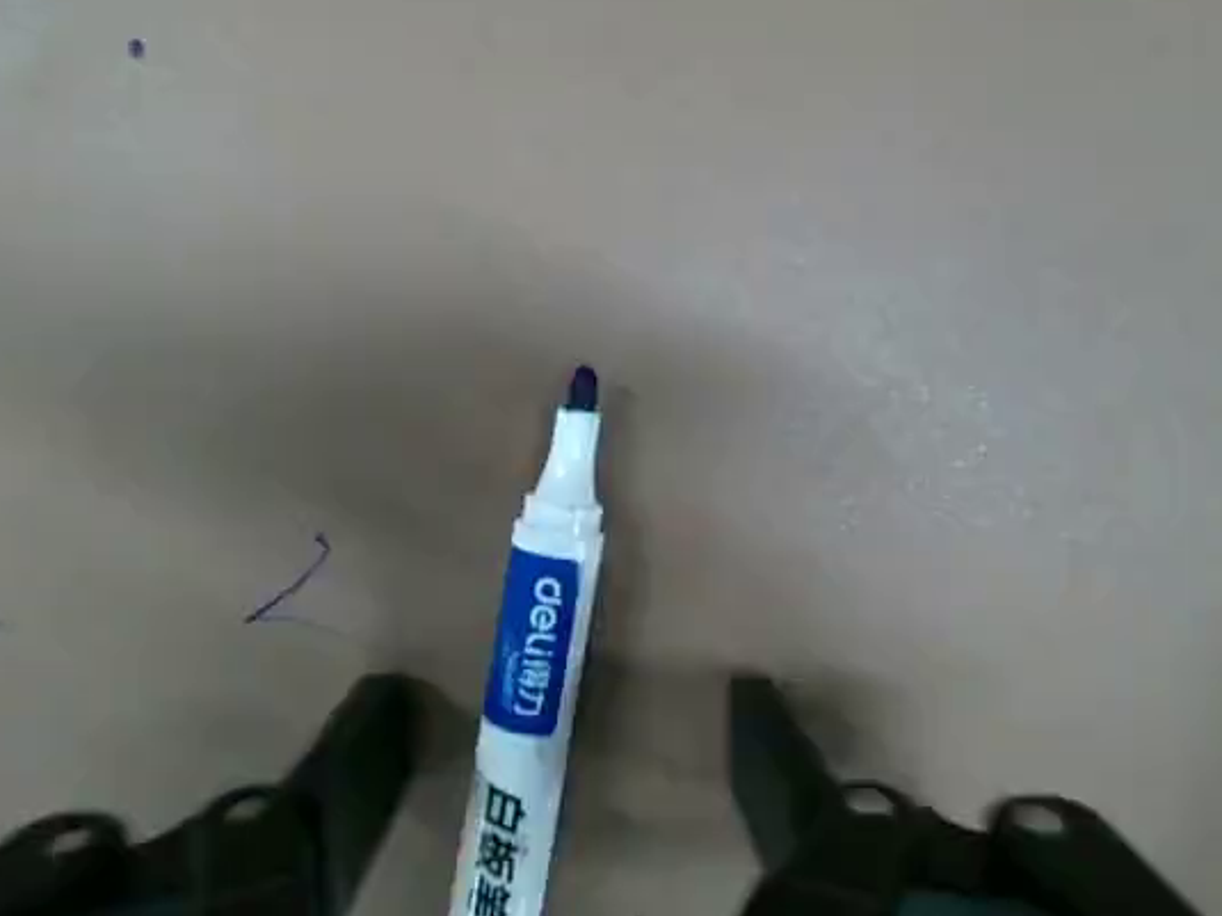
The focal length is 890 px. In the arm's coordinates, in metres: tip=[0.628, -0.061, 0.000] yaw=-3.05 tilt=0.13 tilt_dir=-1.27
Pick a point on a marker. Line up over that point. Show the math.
Marker: pixel (535, 638)
Spot straight below the gripper: (575, 699)
Error right in the picture ≈ -0.005 m
Error up in the picture ≈ 0.015 m
Picture right, in the arm's axes = (cos(yaw), sin(yaw)) = (cos(-3.05), sin(-3.05)) = (-0.996, -0.091)
Picture up, in the arm's axes = (-sin(yaw), cos(yaw)) = (0.091, -0.996)
Move = error right × picture right + error up × picture up = -0.005 × (-0.996, -0.091) + 0.015 × (0.091, -0.996) = (0.006, -0.014) m
Target = tip + move = (0.628, -0.061) + (0.006, -0.014) = (0.634, -0.075) m
Length of the move = √(0.006² + (-0.014)²) = 0.015 m
Lined up already (within 0.02 m)? 0.015 < 0.02, so yes
